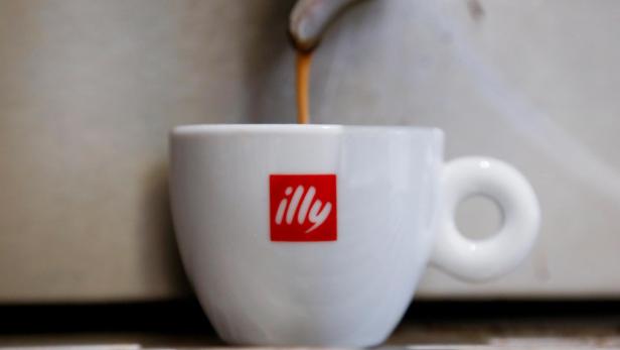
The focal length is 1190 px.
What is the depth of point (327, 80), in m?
0.308
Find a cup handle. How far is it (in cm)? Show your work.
Pixel: (498, 243)
Endpoints: (476, 280), (494, 159)
Apparent span = √((494 − 476)² + (280 − 159)²) = 122 px
Actual span ≈ 3.0 cm
Depth = focal length × actual span ÷ apparent span = 1190 × 3.0 ÷ 122 = 29.3 cm
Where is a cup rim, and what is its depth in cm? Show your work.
Pixel: (293, 128)
Endpoints: (172, 128), (442, 130)
Apparent span = √((442 − 172)² + (130 − 128)²) = 270 px
Actual span ≈ 6.1 cm
Depth = focal length × actual span ÷ apparent span = 1190 × 6.1 ÷ 270 = 26.9 cm
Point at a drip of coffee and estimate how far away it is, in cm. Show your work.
Pixel: (303, 87)
Endpoints: (303, 52), (303, 123)
Apparent span = 123 − 52 = 71 px
Actual span ≈ 1.8 cm
Depth = focal length × actual span ÷ apparent span = 1190 × 1.8 ÷ 71 = 30.2 cm
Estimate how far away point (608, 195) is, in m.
0.310
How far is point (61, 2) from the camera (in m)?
0.301
